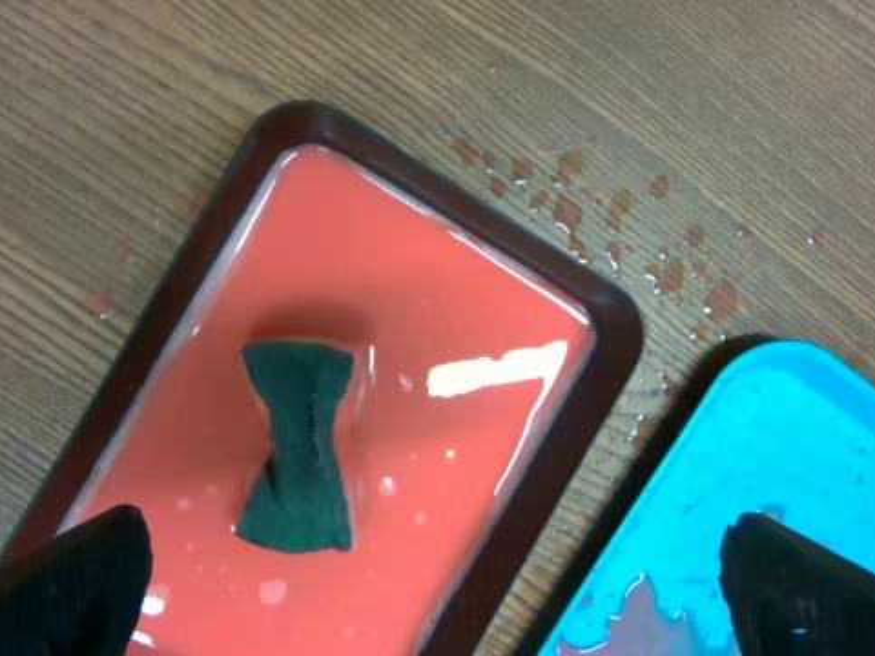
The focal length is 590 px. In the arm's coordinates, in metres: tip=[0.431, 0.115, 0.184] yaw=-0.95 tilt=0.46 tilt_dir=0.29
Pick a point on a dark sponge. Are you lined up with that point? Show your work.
Dark sponge: pixel (296, 518)
Spot straight below the gripper: (373, 393)
Gap right in the picture ≈ -0.034 m
Gap up in the picture ≈ -0.049 m
Picture right, in the arm's axes = (cos(yaw), sin(yaw)) = (cos(-0.95), sin(-0.95)) = (0.582, -0.813)
Picture up, in the arm's axes = (-sin(yaw), cos(yaw)) = (0.813, 0.582)
Move = gap right × picture right + gap up × picture up = -0.034 × (0.582, -0.813) + (-0.049) × (0.813, 0.582) = (-0.060, -0.001) m
Target = tip + move = (0.431, 0.115) + (-0.060, -0.001) = (0.371, 0.114) m
Distance to move = √((-0.060)² + (-0.001)²) = 0.060 m
Lined up (within 0.02 m)? 0.060 ≥ 0.02, so no
